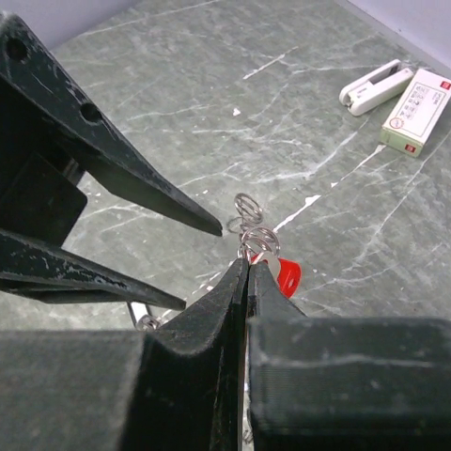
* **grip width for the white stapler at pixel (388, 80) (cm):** 4.3
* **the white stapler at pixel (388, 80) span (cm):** 10.0
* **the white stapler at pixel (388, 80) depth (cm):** 50.3
